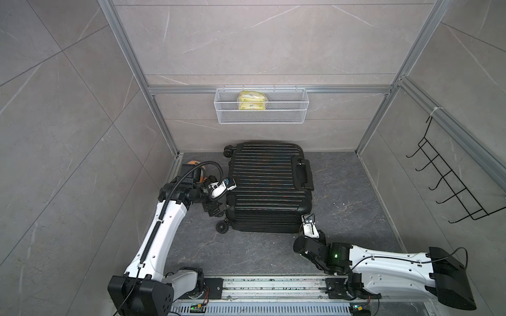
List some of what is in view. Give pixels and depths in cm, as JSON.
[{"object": "white wire mesh basket", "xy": [242, 106], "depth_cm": 88.1}]
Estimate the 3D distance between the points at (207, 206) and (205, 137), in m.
0.639
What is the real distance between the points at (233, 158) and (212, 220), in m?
0.324
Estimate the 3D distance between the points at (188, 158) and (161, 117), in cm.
29.1
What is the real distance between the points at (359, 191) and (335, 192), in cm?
13.1
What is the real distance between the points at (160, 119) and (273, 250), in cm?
89.1
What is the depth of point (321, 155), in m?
1.226
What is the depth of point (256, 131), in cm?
116.4
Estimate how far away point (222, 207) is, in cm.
67.6
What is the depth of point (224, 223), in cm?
87.5
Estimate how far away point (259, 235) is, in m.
0.890
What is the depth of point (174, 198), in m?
0.511
